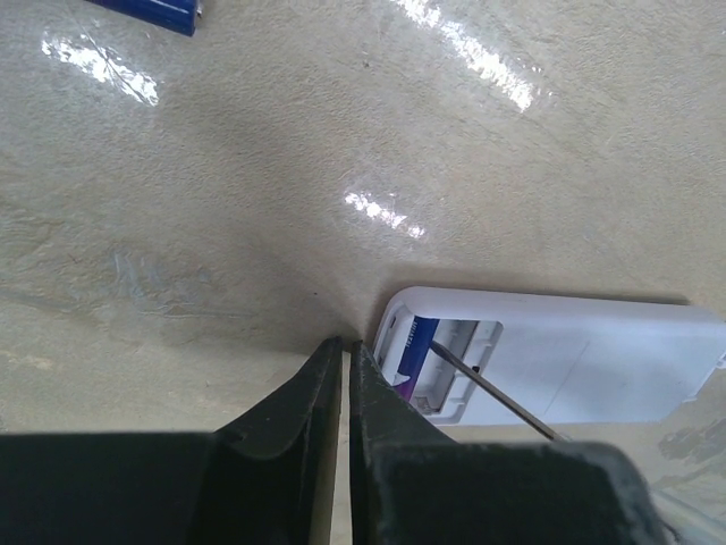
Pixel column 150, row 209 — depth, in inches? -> 4.3in
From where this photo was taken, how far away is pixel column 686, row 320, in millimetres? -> 162mm
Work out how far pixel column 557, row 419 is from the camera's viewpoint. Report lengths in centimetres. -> 17.5cm
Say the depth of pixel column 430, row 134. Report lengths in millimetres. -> 114mm
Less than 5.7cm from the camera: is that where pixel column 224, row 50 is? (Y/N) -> N
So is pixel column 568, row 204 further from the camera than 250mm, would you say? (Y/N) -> N
